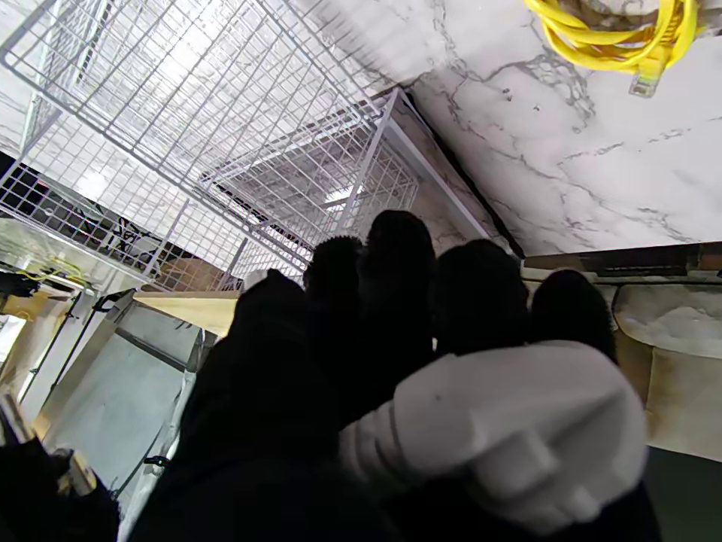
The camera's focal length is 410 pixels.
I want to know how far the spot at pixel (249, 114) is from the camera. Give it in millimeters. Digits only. 419
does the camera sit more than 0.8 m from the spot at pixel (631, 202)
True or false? false
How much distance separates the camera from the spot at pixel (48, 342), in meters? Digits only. 3.305
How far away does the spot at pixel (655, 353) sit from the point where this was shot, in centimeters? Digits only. 58.1
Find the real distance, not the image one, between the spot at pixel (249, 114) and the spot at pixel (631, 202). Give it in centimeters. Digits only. 36.2
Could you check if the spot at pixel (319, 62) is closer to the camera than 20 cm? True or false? false
